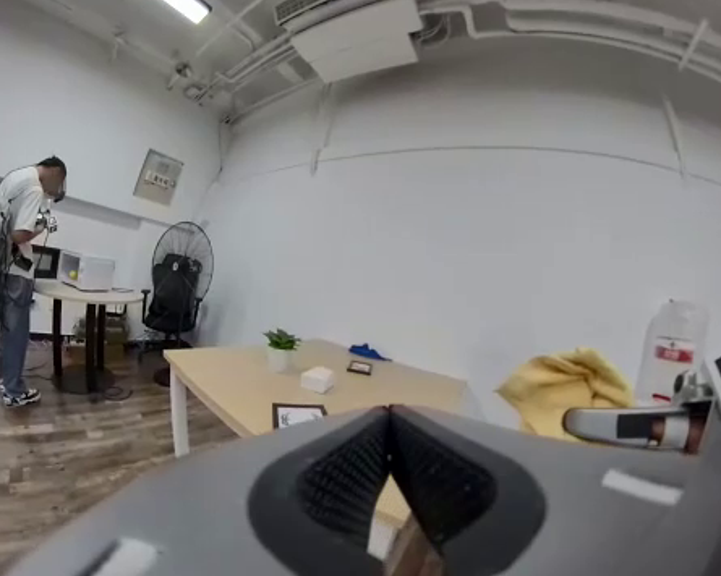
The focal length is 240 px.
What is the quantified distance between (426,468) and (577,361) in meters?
0.199

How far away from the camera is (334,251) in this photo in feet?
5.694

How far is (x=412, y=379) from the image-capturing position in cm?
110.2

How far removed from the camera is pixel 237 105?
8.749ft

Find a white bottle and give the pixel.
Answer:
[674,345]

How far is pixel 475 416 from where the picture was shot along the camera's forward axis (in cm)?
111.6

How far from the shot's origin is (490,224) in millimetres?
1214

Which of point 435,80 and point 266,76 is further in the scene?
point 266,76

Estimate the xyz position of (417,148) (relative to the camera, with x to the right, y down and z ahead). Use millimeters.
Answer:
(377, -968, 1512)

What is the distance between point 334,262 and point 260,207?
1.182 metres

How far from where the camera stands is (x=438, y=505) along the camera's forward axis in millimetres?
63

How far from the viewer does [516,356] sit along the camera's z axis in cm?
106.2

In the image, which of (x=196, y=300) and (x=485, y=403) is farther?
(x=196, y=300)

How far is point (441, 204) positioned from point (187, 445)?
5.843ft

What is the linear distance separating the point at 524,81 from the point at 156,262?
3.536 m

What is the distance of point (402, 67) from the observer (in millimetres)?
1699

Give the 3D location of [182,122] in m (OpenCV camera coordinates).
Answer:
(-2.271, -2.075, 2.374)

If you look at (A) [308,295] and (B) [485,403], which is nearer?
(B) [485,403]
